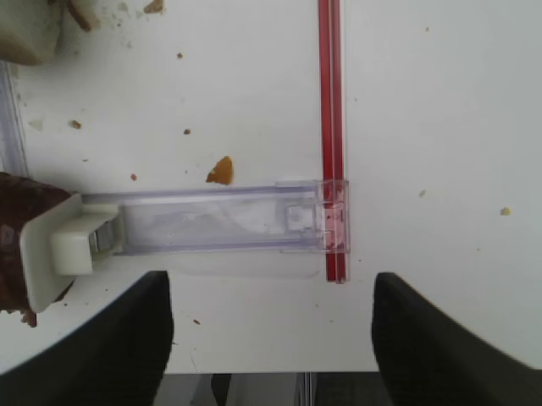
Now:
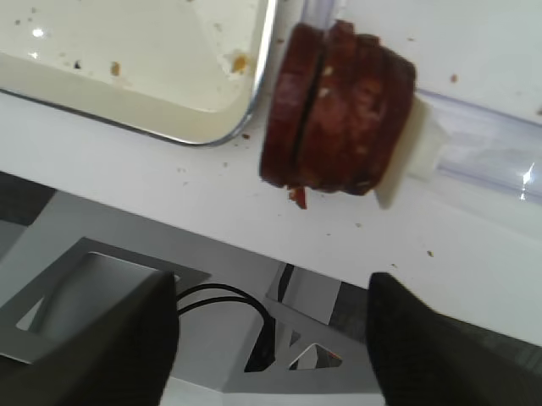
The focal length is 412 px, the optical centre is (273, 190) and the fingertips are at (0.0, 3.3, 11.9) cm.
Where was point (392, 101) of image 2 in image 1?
[12, 226]
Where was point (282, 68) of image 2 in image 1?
out of view
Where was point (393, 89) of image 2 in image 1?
[20, 215]
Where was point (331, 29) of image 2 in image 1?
out of view
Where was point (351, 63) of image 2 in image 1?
out of view
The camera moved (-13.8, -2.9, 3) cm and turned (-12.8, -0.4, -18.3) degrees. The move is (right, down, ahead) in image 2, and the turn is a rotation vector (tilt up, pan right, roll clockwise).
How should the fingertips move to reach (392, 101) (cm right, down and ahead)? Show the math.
In image 1: (12, 226)
Lens distortion: small
Corrected for the turn = (12, 226) rotated by (12.8, 0.4, 18.3) degrees = (25, 49)
Disparity in x = 25 - 392 = -367 px
Pixels from centre = 25 - 273 = -248 px
Depth = (focal length * move right - pixels from centre * move ahead) / disparity = (412 * (-13.8) - (-248) * 3) / (-367) = (-5685.6 - (-744)) / (-367) = -4941.6 / (-367) = 13.5 cm
Right of the camera = (x - centre x) * depth / focal length = (392 - 273) * 13.5 / 412 = 3.9 cm
Down from the camera = (y - centre y) * depth / focal length = (101 - 190) * 13.5 / 412 = -2.9 cm
Offset = (right, down, depth) - fingertips = (3.9, -2.9, 13.5) - (0.0, 3.3, 11.9) = (3.9, -6.2, 1.6) cm
Between the fingers? no
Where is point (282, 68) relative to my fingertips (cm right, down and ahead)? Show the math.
In image 1: out of view, so can't triangulate
Depth by eye: about 13.1 cm
Right of the camera = (x - centre x) * depth / focal length = (282 - 273) * 13.1 / 412 = 0.3 cm
Down from the camera = (y - centre y) * depth / focal length = (68 - 190) * 13.1 / 412 = -3.9 cm
Offset = (right, down, depth) - fingertips = (0.3, -3.9, 13.1) - (0.0, 3.3, 11.9) = (0.3, -7.2, 1.2) cm
Between the fingers? no
